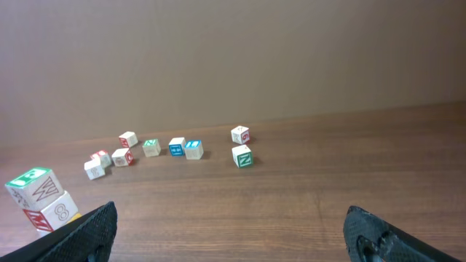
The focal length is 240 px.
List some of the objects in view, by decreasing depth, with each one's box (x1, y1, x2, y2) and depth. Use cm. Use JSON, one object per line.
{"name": "white letter block", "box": [119, 132, 138, 148], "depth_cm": 60.5}
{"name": "white letter block", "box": [143, 139, 161, 157], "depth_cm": 54.1}
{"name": "white letter block", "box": [90, 150, 112, 169], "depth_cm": 52.9}
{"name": "white letter block", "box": [169, 138, 186, 156], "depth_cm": 52.5}
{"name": "white letter block", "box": [231, 126, 250, 145], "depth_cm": 52.4}
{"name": "white letter block", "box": [112, 148, 133, 167], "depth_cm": 51.6}
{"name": "white letter block", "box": [185, 140, 204, 159], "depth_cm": 49.7}
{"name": "white letter block", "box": [84, 158, 105, 180], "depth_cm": 49.1}
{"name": "white letter block", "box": [232, 145, 253, 168], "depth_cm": 44.8}
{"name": "white letter block", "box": [23, 191, 79, 231], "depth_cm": 24.2}
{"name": "white letter block", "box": [5, 167, 63, 211], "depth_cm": 22.4}

